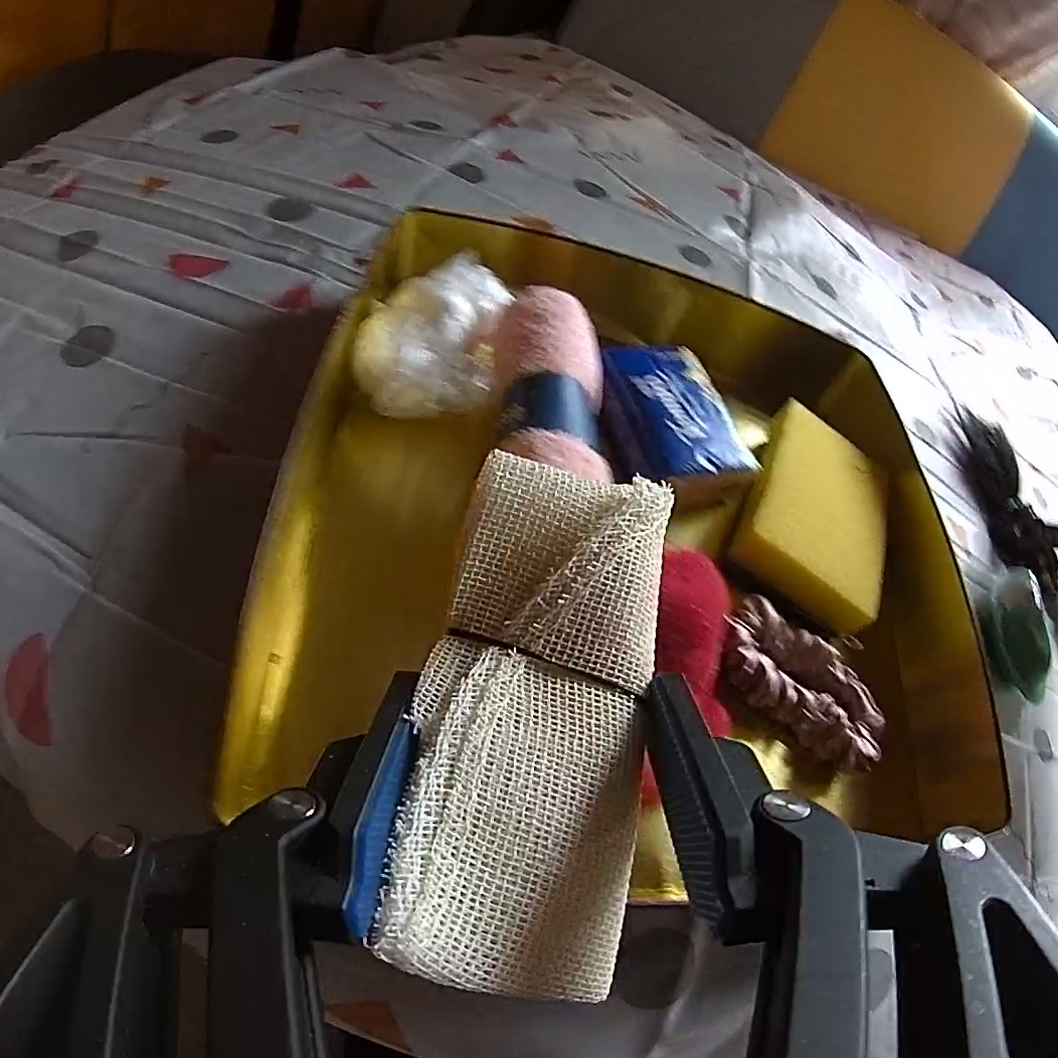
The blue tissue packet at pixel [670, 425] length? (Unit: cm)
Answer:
8.0 centimeters.
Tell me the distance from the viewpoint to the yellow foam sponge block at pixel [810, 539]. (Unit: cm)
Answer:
It's roughly 24.2 centimeters from the lens.
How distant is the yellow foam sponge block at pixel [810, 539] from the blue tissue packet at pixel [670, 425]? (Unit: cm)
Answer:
That's roughly 7.6 centimeters.
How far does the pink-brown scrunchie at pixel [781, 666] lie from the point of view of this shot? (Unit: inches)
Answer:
Close to 9.1 inches.
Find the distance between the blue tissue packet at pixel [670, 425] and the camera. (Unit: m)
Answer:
Roughly 0.252 meters.
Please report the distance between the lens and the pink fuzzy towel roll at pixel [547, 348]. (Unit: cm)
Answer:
23.3 centimeters, roughly.
